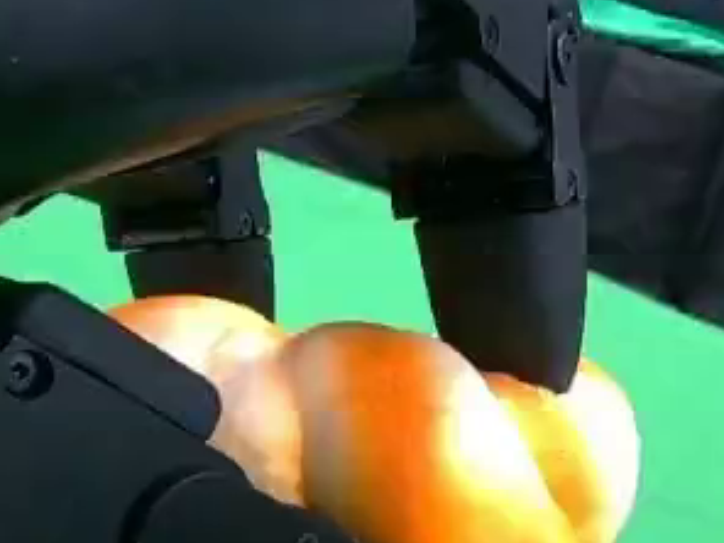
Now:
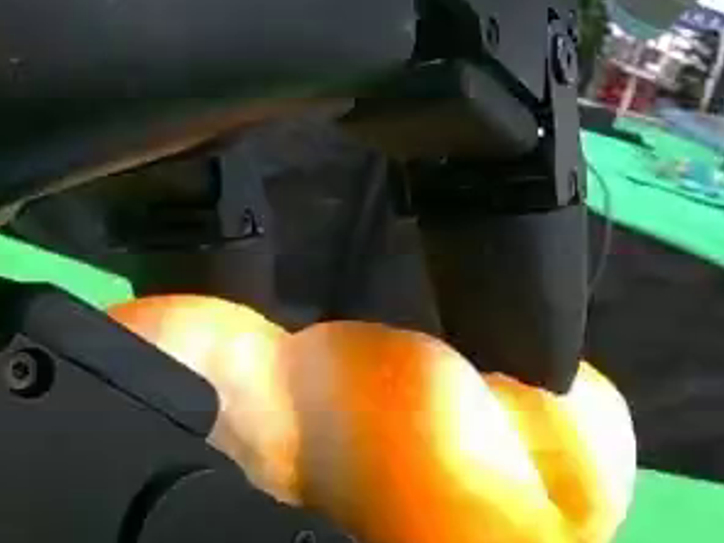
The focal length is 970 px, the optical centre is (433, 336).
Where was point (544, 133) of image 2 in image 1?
on the gripper
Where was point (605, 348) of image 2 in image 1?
out of view
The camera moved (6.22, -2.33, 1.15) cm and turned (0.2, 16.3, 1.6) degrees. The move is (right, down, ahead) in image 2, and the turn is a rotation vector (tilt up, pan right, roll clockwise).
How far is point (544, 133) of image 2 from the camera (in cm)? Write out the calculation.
Match in image 1: it moves with the camera, so can't triangulate
Estimated depth ≈ 13.6 cm
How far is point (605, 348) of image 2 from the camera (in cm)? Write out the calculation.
Match in image 1: out of view, so can't triangulate
Estimated depth ≈ 100.8 cm
